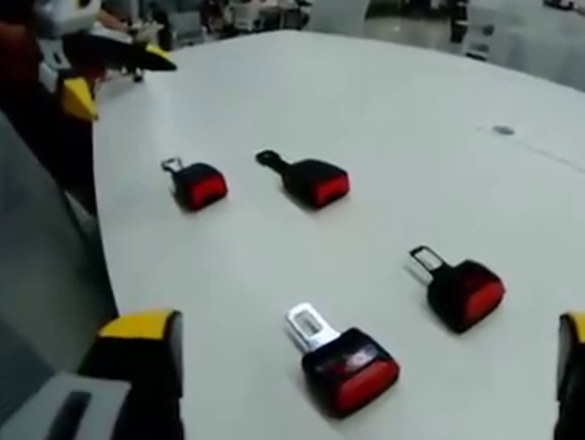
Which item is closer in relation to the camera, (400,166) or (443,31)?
(400,166)

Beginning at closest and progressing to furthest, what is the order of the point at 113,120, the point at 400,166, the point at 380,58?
the point at 400,166, the point at 113,120, the point at 380,58

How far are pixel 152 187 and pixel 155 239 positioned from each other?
117mm

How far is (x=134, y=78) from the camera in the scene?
3.332 feet

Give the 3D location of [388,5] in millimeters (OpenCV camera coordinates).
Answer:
(1641, -3931, 5103)

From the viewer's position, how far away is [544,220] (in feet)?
1.00

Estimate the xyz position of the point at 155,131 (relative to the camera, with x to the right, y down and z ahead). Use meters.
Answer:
(-0.271, -0.159, 0.600)

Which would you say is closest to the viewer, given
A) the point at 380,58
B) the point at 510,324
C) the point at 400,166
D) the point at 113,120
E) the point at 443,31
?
the point at 510,324

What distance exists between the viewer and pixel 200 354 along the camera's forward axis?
23.7 centimetres

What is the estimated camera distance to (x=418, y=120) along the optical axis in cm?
54.9

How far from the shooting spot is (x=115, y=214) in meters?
0.39

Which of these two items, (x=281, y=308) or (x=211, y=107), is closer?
(x=281, y=308)

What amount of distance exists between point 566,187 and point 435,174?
0.642ft

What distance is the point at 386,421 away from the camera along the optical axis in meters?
0.18

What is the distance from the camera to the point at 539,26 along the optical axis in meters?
0.87

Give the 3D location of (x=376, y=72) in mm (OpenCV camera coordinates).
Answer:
(226, -406, 844)

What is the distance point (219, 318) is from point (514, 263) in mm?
268

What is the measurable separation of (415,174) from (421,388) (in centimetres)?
28.1

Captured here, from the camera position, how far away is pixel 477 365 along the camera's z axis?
0.656 feet

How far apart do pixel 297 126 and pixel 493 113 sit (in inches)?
15.71

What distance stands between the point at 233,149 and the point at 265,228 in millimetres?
204

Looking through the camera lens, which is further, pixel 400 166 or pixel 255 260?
pixel 400 166

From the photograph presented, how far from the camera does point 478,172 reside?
39.7 centimetres
